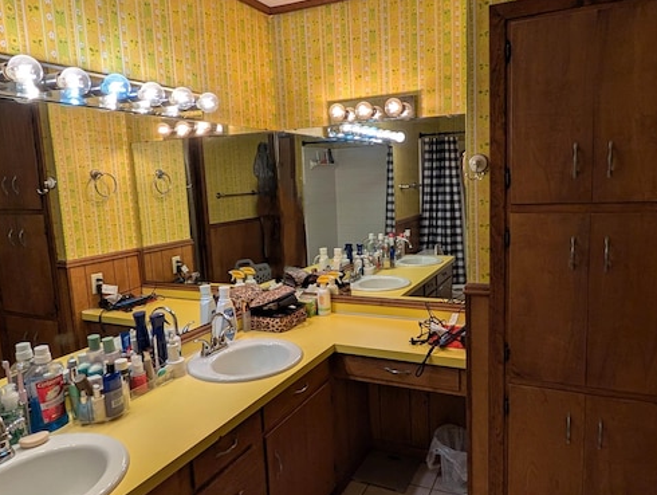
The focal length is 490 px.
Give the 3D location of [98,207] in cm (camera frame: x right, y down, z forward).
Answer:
(-95, -17, 209)

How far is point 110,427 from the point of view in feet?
5.08

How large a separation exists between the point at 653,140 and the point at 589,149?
0.19 m

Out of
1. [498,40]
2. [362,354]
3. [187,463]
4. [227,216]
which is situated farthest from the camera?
[227,216]

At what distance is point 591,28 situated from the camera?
60.5 inches

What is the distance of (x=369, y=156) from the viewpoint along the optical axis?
269 centimetres

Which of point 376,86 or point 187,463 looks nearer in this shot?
point 187,463

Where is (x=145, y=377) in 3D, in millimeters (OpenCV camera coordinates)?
(-663, 475, 1802)

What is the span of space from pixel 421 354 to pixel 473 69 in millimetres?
1124

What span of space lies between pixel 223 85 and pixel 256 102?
242 millimetres

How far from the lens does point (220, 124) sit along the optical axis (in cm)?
275

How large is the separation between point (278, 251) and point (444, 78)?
1.33 metres

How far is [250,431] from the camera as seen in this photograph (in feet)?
5.53

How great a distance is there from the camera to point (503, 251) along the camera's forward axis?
1.76 metres

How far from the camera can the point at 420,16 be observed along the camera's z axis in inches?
102

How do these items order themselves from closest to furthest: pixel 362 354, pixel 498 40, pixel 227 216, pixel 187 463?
pixel 187 463, pixel 498 40, pixel 362 354, pixel 227 216

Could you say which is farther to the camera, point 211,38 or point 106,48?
point 211,38

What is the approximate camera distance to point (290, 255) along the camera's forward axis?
9.49ft

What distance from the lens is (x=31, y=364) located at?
1.62 metres

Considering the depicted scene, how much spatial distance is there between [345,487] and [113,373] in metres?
1.39

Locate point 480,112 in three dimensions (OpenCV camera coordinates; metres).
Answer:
(0.56, -0.49, 1.75)

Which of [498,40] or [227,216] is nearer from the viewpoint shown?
[498,40]

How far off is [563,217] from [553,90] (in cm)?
43
